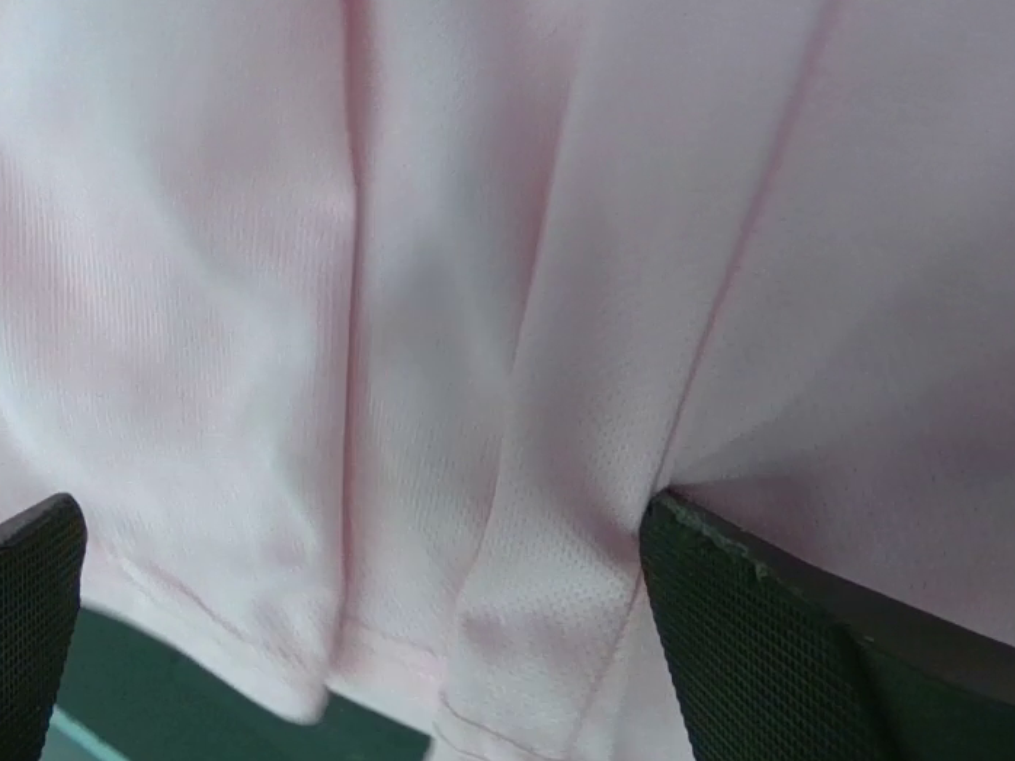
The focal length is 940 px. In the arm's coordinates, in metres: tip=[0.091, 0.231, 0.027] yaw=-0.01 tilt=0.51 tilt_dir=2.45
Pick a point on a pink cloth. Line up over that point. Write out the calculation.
Pink cloth: at (394, 211)
Going straight down, the gripper lands at: (399, 452)
Error right in the image ≈ -0.001 m
Error up in the image ≈ 0.043 m
Image right, in the arm's axes = (cos(yaw), sin(yaw)) = (cos(-0.01), sin(-0.01)) = (1.000, -0.010)
Image up, in the arm's axes = (-sin(yaw), cos(yaw)) = (0.010, 1.000)
Move = error right × image right + error up × image up = -0.001 × (1.000, -0.010) + 0.043 × (0.010, 1.000) = (-0.001, 0.043) m
New position = tip + move = (0.091, 0.231) + (-0.001, 0.043) = (0.090, 0.274) m
Distance to move = √((-0.001)² + 0.043²) = 0.043 m
Lined up before the move (within 0.02 m)? 0.043 ≥ 0.02, so no
